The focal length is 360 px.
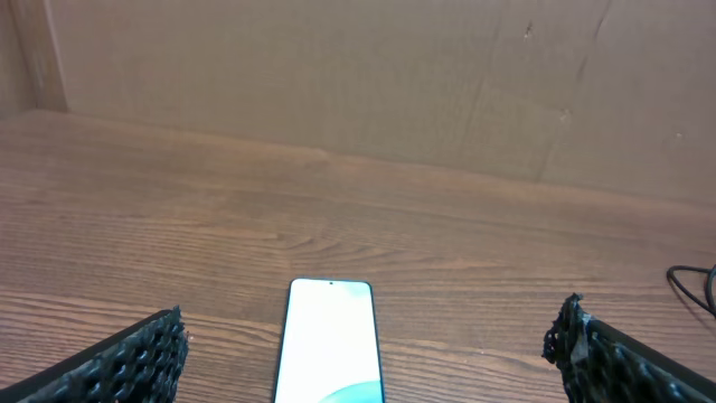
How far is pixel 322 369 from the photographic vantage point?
257 mm

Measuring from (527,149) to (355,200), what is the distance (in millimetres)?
320

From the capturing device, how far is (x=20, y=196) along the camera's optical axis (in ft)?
1.293

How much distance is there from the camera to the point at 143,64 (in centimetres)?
55.2

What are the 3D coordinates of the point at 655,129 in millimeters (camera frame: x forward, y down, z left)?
(577, -117, -475)

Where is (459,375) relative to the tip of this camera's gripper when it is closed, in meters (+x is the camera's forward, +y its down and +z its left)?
(0.181, 0.099, -0.078)

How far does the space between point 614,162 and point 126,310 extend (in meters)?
0.709

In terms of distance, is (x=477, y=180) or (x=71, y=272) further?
(x=477, y=180)

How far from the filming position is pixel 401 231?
17.03 inches

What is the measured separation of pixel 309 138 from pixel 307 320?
0.369 m

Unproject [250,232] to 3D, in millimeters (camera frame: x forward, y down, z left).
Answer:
(393, 33, 118)

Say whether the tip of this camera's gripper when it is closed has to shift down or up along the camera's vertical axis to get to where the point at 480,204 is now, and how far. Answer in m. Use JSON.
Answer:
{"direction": "up", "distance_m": 0.031}

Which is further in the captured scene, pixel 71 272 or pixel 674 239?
pixel 674 239

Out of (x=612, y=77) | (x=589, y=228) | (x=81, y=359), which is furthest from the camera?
(x=612, y=77)

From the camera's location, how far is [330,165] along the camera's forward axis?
562mm

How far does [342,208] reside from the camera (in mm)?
458

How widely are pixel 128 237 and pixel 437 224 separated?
343mm

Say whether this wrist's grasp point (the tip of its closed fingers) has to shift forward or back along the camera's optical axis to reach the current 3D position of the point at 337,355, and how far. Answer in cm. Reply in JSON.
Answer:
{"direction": "forward", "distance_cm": 17.3}

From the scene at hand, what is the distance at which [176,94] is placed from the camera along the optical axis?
57.3 centimetres

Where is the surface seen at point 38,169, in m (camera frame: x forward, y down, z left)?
(0.445, -0.040, 0.396)

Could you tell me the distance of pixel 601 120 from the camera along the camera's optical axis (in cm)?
57.3

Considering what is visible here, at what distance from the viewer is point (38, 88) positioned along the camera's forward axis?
57.7cm

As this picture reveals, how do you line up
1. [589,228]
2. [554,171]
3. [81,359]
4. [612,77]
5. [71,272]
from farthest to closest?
[554,171]
[612,77]
[589,228]
[71,272]
[81,359]

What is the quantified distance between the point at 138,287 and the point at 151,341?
276 mm

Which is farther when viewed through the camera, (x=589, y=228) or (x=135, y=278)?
(x=589, y=228)

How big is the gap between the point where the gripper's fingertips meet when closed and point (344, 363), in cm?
18.7

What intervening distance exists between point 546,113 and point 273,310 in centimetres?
50.8
